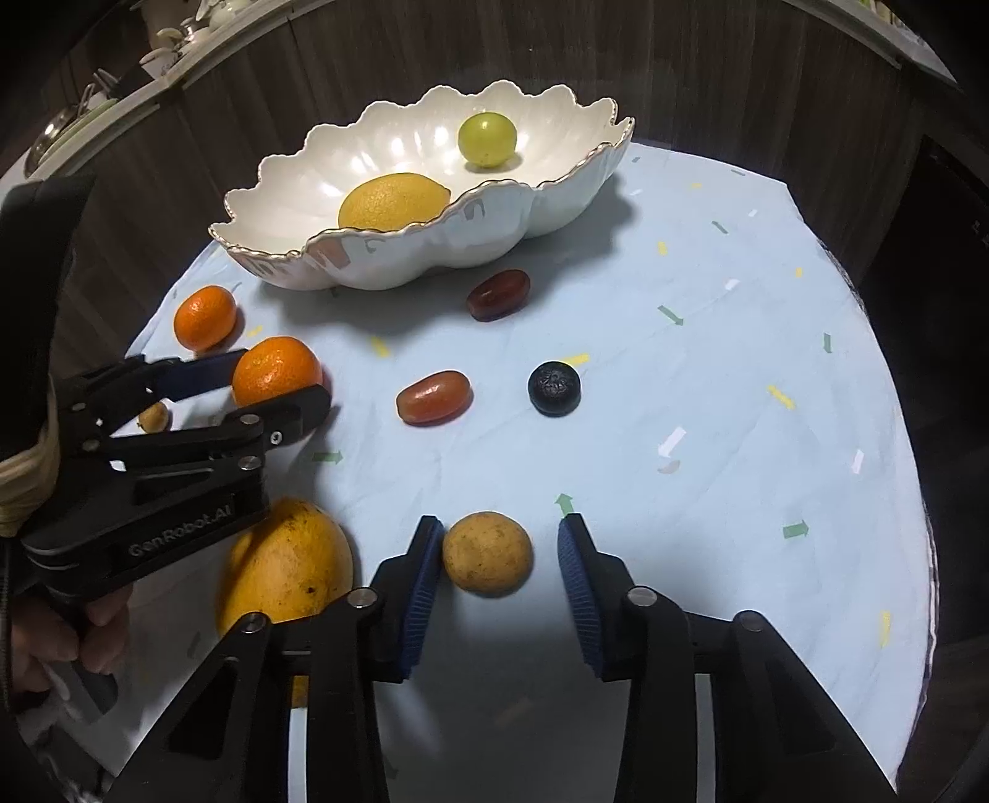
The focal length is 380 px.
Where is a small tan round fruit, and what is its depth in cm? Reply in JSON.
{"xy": [486, 550], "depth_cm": 10.7}
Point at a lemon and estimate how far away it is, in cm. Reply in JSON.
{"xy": [389, 202], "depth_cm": 15.8}
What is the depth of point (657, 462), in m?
0.133
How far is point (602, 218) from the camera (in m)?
0.218
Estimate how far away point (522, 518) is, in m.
0.130
